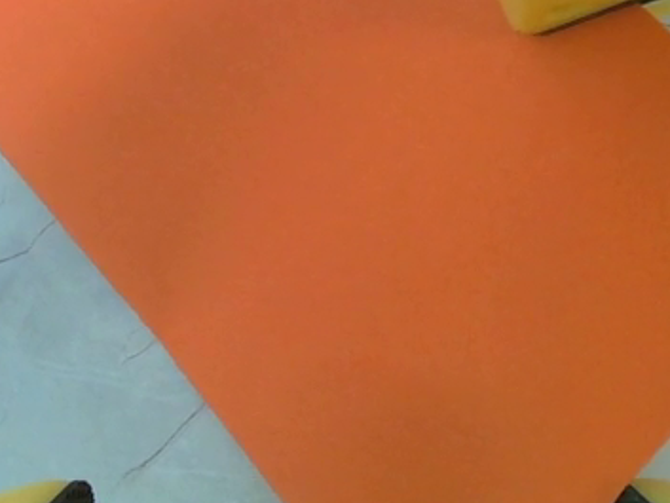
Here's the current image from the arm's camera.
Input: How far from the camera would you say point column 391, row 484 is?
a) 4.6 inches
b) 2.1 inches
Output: a)
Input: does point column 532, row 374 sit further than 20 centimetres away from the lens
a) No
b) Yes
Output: a)
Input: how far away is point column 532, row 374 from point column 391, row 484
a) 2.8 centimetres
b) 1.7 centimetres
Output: a)
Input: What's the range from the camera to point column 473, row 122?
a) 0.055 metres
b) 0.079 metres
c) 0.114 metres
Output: c)
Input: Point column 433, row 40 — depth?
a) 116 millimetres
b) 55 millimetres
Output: a)
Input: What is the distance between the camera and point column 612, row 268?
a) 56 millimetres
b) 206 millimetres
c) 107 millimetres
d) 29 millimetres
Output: c)
